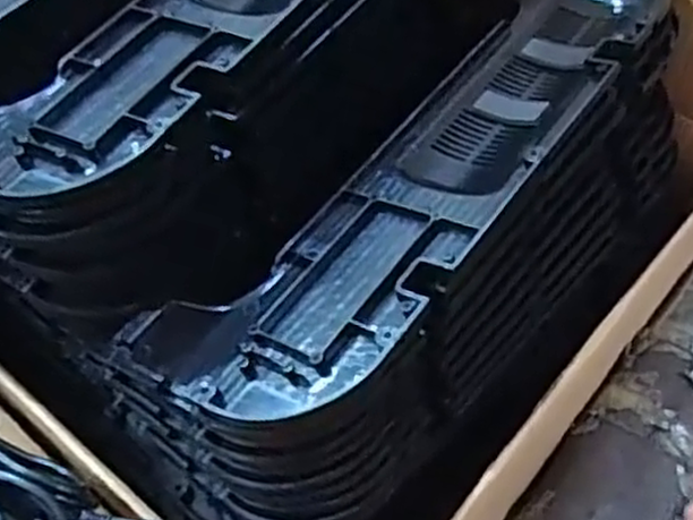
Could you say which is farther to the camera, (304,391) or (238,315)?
(238,315)

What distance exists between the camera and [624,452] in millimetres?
626

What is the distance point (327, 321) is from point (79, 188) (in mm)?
157

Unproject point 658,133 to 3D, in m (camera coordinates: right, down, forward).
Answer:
(0.252, -0.102, 0.662)

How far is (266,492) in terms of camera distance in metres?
0.513

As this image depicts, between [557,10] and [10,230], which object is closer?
[10,230]

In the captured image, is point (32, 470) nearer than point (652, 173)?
Yes

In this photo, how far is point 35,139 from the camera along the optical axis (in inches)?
20.21

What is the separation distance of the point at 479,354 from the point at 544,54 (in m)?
0.235

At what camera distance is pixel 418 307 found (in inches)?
18.40

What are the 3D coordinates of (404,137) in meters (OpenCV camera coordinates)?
(0.042, -0.086, 0.591)

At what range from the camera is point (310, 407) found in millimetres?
452

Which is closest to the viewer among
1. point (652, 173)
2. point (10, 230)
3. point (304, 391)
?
point (304, 391)

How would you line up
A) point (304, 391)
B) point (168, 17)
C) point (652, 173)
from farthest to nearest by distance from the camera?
point (652, 173) > point (168, 17) > point (304, 391)

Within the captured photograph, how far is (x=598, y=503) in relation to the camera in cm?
60.0

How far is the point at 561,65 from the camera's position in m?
0.620

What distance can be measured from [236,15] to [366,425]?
0.281 m

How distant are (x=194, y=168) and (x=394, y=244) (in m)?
0.131

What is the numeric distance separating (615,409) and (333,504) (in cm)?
26.3

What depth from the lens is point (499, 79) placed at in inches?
24.24

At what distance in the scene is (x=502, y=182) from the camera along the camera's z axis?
1.709 ft

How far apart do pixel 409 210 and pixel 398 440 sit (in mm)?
144

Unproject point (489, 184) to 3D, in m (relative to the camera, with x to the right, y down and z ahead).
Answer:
(0.091, -0.048, 0.526)
